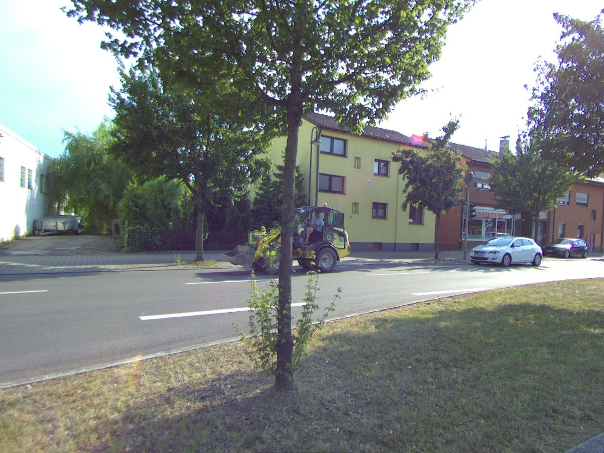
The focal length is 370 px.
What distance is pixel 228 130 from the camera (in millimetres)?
3794

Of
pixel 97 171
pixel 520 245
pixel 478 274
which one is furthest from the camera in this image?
pixel 97 171

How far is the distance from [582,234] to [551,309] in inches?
1565

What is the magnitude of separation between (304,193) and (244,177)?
7.35 m

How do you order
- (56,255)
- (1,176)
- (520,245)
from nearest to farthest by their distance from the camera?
(56,255) → (1,176) → (520,245)

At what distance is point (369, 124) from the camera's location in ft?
10.6

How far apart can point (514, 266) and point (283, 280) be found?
11.9 m

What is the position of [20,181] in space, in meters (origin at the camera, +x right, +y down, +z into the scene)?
(-14.55, -2.22, 19.33)

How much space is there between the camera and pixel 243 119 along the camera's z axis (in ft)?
10.2

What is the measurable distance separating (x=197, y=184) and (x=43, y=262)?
5.78 metres

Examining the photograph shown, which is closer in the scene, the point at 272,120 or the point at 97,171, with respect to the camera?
the point at 272,120

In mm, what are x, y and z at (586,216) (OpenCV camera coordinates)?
(29617, -988, 38612)

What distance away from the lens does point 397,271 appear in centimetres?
1355

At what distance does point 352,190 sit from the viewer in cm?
2339

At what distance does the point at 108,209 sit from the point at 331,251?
1869cm

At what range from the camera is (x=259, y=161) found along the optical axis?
619 inches

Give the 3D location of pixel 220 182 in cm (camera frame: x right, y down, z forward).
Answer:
(-321, -168, 1473)

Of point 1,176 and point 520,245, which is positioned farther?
point 520,245

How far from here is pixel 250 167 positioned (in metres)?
15.3

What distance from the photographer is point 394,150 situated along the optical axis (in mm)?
20859

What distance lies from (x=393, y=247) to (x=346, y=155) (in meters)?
6.99

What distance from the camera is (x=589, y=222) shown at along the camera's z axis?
38942 millimetres
